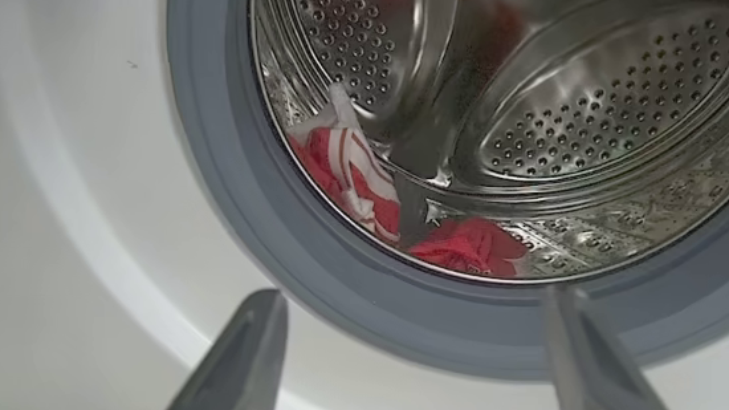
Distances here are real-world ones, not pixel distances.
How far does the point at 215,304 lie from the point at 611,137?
486mm

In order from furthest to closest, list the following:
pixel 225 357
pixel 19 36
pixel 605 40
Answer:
pixel 605 40, pixel 19 36, pixel 225 357

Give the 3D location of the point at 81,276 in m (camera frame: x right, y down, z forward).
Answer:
(-0.162, 0.042, 0.390)

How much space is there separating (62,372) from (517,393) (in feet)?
0.963

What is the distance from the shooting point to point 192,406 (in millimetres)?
89

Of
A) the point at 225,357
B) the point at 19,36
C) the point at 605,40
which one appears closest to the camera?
the point at 225,357

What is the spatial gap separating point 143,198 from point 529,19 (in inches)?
17.27

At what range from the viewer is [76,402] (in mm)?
452

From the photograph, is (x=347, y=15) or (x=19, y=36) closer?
(x=19, y=36)

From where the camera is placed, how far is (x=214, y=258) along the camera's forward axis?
0.391m

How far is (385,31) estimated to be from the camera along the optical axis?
27.55 inches

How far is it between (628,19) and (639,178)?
16.9cm

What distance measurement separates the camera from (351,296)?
1.256 feet

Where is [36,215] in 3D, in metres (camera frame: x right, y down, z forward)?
(-0.178, 0.007, 0.375)

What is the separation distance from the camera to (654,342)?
35.0 centimetres

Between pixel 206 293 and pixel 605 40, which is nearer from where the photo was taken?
pixel 206 293

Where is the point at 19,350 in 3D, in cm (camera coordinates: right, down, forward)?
(-22.2, 9.5, 43.7)

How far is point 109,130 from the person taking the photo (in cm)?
36.2

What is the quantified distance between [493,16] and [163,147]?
41.3cm

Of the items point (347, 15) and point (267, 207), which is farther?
point (347, 15)

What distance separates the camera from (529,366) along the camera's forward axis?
1.224 ft

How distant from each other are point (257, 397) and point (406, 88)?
2.128 feet

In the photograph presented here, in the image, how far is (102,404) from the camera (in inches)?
17.62
